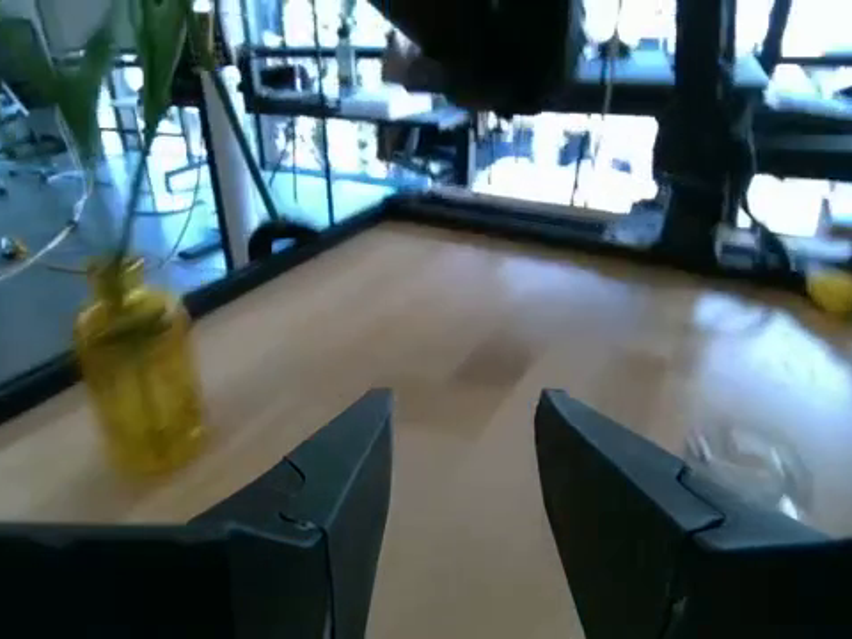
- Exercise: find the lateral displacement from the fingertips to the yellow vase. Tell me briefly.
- It's 16.7cm left.
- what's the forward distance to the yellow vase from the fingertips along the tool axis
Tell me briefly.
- Approx. 21.5cm.
